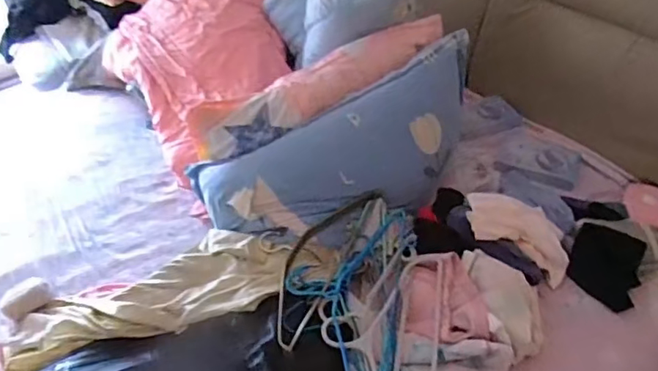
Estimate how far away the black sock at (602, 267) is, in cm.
118.9
